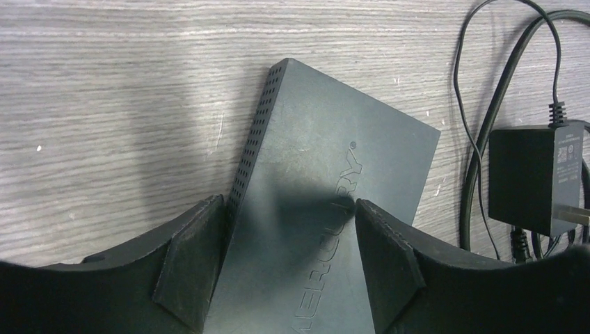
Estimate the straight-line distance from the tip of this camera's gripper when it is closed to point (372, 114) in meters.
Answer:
0.061

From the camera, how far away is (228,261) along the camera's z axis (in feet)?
0.437

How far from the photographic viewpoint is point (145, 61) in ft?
0.429

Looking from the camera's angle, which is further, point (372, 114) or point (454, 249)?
point (372, 114)

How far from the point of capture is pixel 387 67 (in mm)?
181

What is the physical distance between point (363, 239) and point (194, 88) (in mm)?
103

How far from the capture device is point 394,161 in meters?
0.158

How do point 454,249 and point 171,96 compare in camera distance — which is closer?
point 454,249

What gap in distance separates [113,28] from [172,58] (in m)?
0.025

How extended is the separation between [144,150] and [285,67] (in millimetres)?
73

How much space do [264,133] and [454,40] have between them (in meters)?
0.155

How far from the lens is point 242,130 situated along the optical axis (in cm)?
15.1

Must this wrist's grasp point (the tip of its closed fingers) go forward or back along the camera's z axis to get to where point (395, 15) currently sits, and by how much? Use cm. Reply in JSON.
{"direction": "forward", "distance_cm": 2.9}

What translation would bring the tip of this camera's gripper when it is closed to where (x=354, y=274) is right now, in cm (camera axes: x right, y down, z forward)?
(3.4, 3.8, 0.9)

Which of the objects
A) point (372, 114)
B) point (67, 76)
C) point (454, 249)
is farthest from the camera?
point (372, 114)

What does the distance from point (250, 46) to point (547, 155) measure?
195 millimetres

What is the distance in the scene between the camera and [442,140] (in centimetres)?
20.6

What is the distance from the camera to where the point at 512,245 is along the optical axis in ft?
0.826

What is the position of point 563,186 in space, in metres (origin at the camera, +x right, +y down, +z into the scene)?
(0.176, 0.012, 0.195)

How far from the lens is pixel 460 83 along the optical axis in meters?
0.206

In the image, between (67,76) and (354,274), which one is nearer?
(67,76)

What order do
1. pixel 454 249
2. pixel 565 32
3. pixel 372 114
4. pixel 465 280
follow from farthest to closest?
pixel 565 32 > pixel 372 114 > pixel 454 249 > pixel 465 280

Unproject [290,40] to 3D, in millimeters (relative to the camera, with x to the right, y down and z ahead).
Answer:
(-2, -66, 155)

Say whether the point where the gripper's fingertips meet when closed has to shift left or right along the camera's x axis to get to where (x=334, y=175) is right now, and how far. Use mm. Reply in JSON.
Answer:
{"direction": "right", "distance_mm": 22}

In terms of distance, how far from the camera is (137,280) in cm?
6.6

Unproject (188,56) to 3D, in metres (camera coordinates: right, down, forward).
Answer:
(-0.049, -0.052, 0.137)

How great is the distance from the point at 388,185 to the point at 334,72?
0.225ft
